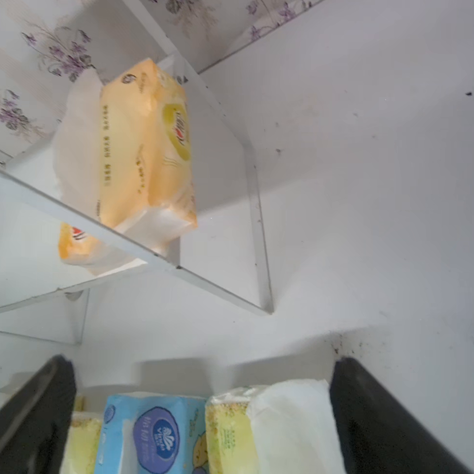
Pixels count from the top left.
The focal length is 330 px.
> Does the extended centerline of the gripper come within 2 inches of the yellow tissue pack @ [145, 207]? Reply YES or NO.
YES
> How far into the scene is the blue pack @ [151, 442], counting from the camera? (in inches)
10.7
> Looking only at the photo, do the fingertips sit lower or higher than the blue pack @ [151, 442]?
higher
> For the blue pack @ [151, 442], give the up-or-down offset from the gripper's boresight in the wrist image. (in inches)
down: 8.2
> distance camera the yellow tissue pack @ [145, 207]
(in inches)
7.2
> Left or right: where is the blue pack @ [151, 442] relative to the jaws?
left
